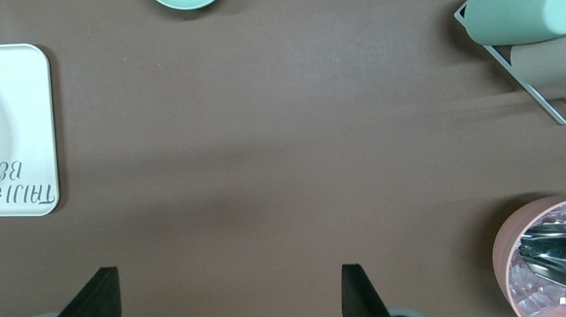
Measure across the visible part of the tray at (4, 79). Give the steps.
Physical span ~ 26.6 cm
Edge pixels: (0, 45), (0, 215)
Span in pixels = 215 - 45 = 170 px
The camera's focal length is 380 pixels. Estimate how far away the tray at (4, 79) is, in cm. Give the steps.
Distance from the camera = focal length * physical span / span in pixels = 380 * 26.6 / 170 = 59.5 cm
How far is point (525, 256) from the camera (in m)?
0.52
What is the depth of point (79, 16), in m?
0.56
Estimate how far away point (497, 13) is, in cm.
42.7
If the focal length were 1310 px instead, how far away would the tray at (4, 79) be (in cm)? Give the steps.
Distance from the camera = focal length * physical span / span in pixels = 1310 * 26.6 / 170 = 205.0 cm
